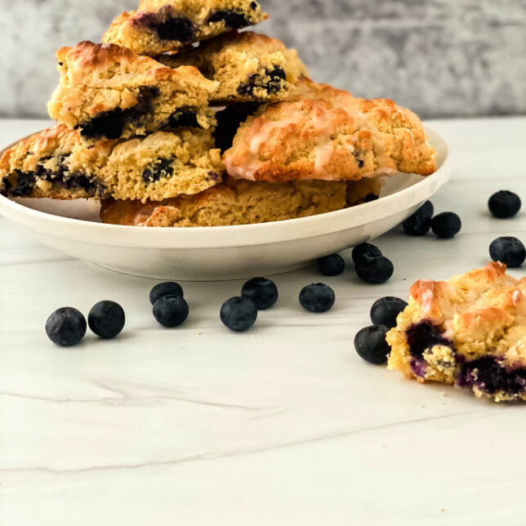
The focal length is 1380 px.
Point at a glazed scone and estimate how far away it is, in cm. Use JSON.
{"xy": [230, 205], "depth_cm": 56.4}
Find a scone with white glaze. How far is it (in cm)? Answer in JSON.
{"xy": [126, 92], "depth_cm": 55.7}
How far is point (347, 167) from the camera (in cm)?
55.9
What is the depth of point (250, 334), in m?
0.532
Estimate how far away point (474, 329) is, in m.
0.479
